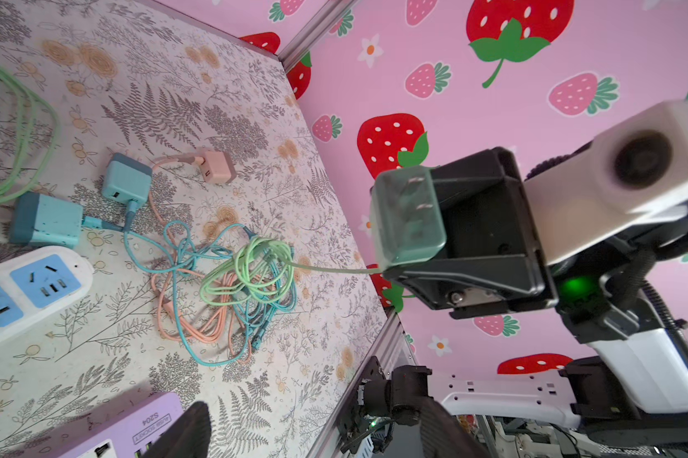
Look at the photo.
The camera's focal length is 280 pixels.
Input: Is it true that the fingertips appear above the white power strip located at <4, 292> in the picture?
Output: no
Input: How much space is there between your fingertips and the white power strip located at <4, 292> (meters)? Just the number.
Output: 0.272
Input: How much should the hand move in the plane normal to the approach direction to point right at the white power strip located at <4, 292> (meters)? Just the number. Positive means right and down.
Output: (-0.244, 0.034)
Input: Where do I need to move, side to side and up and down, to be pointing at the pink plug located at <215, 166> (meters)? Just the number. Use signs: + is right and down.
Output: (-0.154, -0.010)
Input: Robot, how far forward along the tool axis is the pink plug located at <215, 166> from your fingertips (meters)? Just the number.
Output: 0.363
